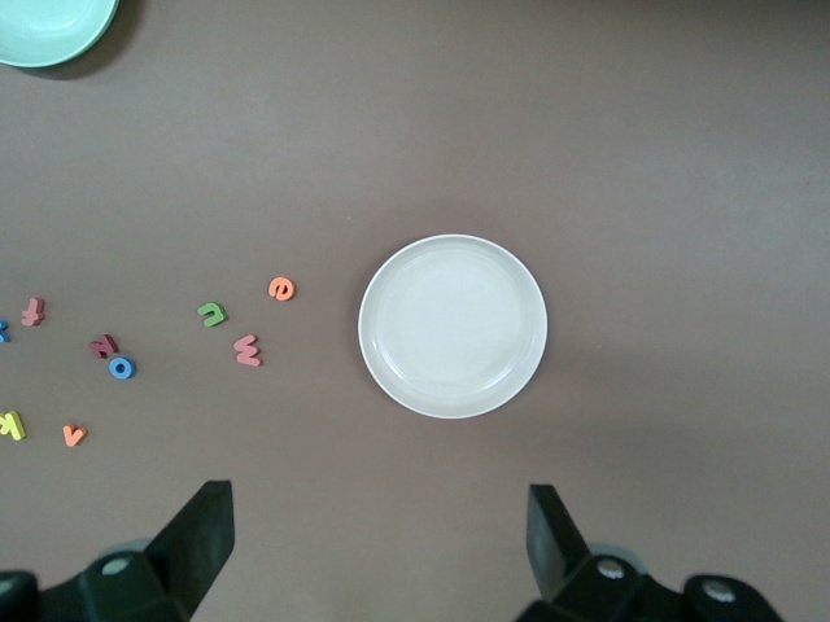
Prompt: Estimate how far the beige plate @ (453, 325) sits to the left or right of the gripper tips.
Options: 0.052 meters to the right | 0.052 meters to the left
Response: 0.052 meters to the right

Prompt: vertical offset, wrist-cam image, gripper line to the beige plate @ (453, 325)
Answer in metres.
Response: 0.001 meters up.

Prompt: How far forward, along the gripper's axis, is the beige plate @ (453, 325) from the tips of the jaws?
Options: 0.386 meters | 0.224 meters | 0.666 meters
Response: 0.386 meters

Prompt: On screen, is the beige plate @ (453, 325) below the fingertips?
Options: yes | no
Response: no

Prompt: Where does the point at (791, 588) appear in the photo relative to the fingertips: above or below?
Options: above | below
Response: below

